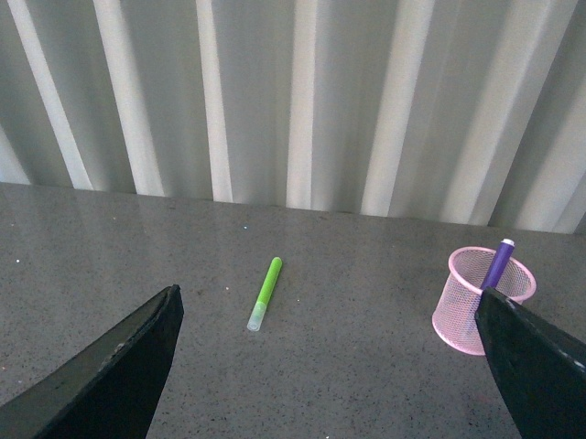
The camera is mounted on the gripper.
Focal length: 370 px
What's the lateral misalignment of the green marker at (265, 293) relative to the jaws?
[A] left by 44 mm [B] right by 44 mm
A

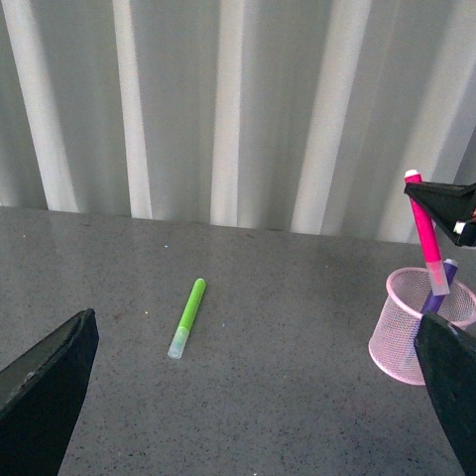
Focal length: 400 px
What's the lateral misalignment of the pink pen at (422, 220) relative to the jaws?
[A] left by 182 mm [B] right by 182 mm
B

